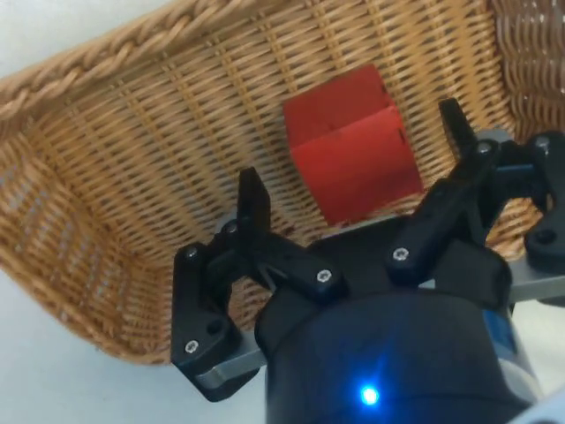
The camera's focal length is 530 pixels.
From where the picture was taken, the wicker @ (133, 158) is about 29 centimeters away.
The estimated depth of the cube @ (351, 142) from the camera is 23 centimeters.
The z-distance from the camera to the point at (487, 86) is 28 centimeters.
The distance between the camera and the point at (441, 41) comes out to 26 centimeters.
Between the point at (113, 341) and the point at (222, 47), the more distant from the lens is the point at (113, 341).
